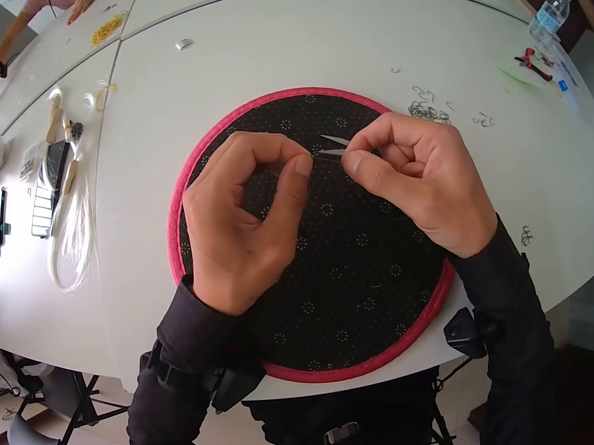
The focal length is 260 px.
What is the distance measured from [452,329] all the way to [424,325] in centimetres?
3.7

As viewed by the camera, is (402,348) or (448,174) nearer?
(448,174)

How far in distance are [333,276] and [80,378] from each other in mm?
1032

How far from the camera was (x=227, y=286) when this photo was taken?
15.6 centimetres

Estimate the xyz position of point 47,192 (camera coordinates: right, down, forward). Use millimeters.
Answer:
(-397, -58, 273)

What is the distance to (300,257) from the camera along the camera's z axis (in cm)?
23.9

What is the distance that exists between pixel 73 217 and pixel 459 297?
494mm

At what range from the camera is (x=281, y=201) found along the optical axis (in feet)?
0.52

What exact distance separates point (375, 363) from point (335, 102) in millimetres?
268

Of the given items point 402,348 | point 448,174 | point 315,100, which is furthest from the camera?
point 315,100

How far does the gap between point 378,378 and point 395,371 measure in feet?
0.06

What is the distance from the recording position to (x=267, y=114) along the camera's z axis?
260 mm

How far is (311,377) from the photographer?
21.7 cm

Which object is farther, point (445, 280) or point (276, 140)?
point (445, 280)

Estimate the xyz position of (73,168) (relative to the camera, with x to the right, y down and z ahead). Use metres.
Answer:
(-0.330, -0.089, 0.278)

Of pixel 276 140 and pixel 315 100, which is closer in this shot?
pixel 276 140

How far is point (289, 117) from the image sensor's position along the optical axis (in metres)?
0.26

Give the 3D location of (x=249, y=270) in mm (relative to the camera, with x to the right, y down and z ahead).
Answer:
(-29, 29, 155)

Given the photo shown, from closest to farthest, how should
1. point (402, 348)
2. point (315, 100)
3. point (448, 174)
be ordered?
point (448, 174), point (402, 348), point (315, 100)

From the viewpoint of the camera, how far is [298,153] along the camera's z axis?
0.524 feet

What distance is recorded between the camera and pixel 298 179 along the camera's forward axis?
15.9cm

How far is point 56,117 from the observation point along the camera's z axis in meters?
0.30

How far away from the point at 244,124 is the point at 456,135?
0.666 ft
